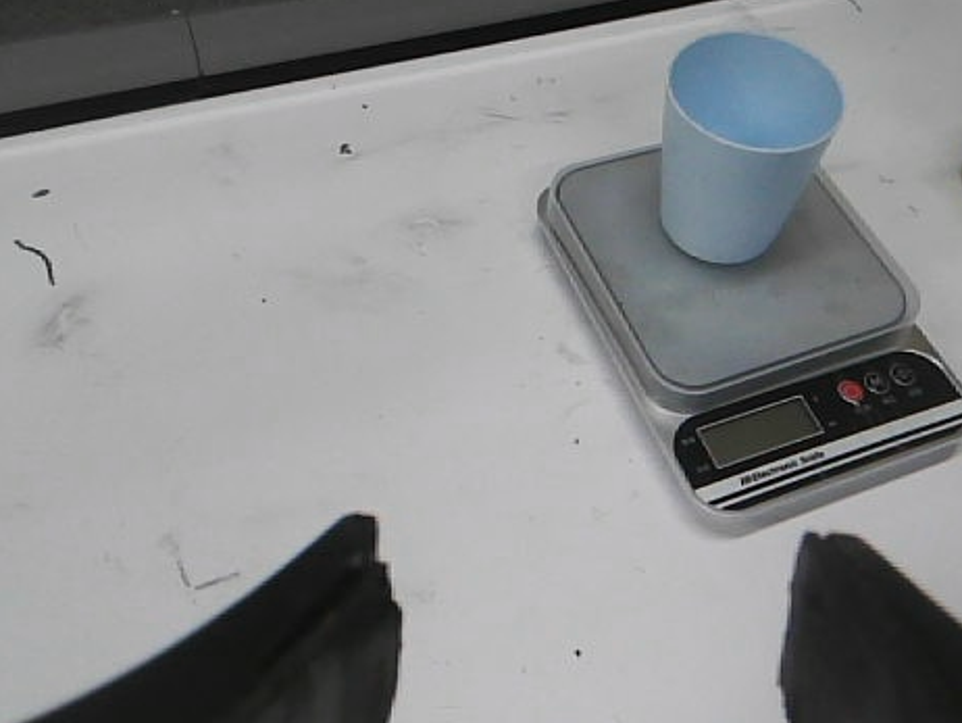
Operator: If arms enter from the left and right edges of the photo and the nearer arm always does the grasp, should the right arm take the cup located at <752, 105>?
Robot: Yes.
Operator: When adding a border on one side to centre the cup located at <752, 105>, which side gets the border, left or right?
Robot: Right.
